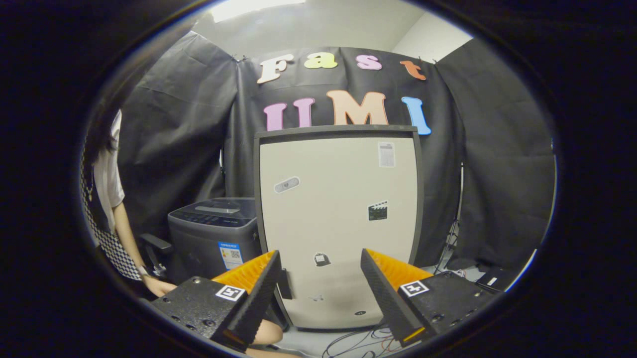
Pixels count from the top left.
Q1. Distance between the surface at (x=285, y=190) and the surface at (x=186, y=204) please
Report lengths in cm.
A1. 61.0 cm.

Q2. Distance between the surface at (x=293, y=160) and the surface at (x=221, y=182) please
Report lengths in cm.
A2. 61.9 cm.

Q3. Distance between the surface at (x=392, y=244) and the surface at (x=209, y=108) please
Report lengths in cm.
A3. 89.4 cm.

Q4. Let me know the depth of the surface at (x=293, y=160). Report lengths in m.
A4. 0.280 m.

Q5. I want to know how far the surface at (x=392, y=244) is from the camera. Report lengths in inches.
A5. 11.2 in.

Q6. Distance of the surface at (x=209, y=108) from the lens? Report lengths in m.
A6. 0.541 m.

